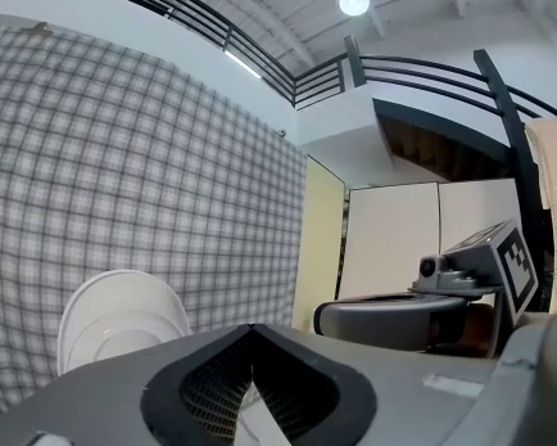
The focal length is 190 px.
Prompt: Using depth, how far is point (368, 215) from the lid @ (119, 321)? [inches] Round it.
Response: ~79 inches

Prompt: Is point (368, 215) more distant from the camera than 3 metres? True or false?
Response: false

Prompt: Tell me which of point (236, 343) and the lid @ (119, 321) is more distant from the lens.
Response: the lid @ (119, 321)

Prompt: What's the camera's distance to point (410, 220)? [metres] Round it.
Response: ~1.64 metres

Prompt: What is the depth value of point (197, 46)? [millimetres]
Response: ~1353 millimetres

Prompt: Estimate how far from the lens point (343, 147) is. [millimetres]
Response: ~2356 millimetres

